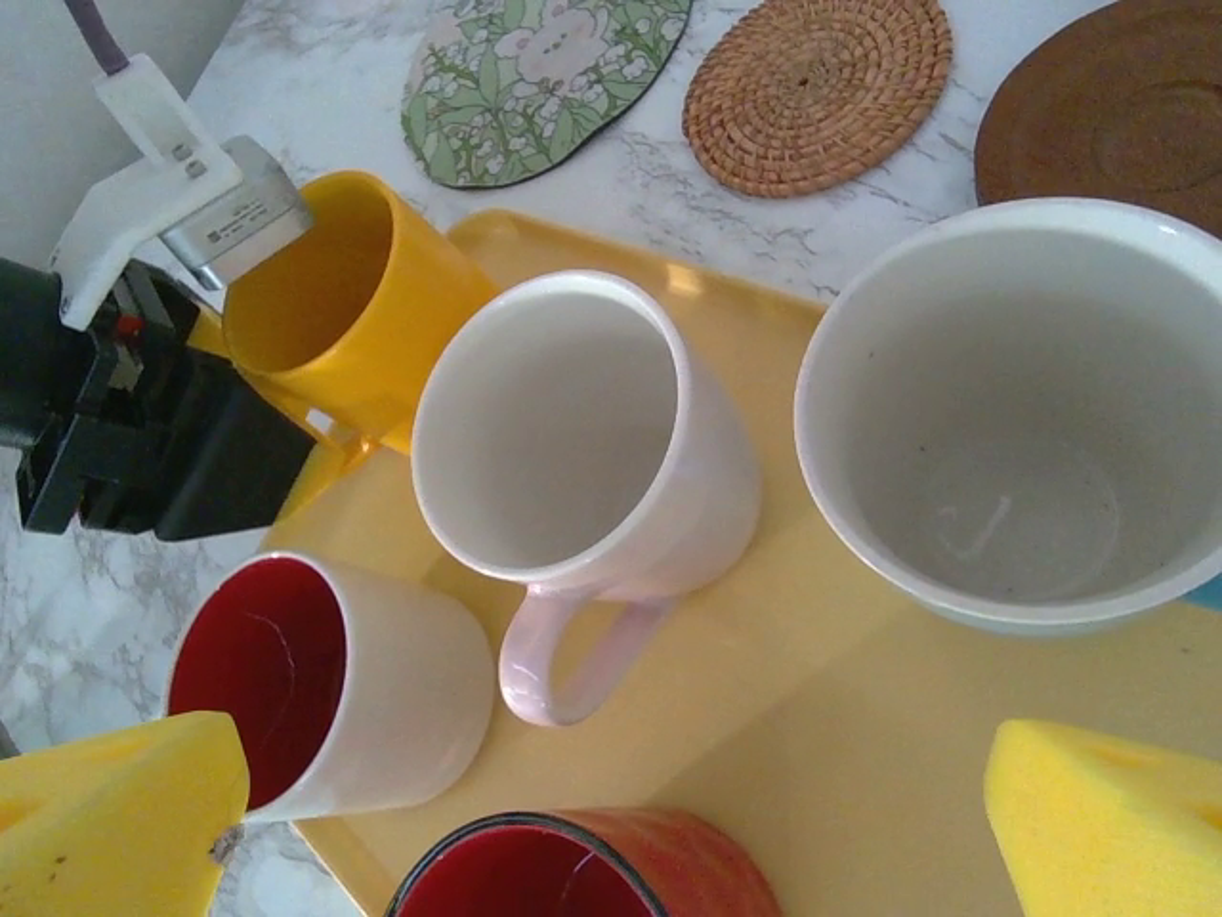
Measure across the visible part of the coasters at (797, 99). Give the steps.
True span ≈ 10.6 cm
Edge pixels: (686, 99), (938, 99)
Apparent span = 938 - 686 = 252 px
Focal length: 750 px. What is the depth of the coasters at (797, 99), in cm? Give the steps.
Distance from the camera = focal length × true span / apparent span = 750 × 10.6 / 252 = 31.5 cm
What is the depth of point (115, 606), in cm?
41.6
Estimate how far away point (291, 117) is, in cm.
49.0
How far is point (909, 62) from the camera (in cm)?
28.5
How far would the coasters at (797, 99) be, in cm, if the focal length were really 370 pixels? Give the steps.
Distance from the camera = focal length × true span / apparent span = 370 × 10.6 / 252 = 15.6 cm
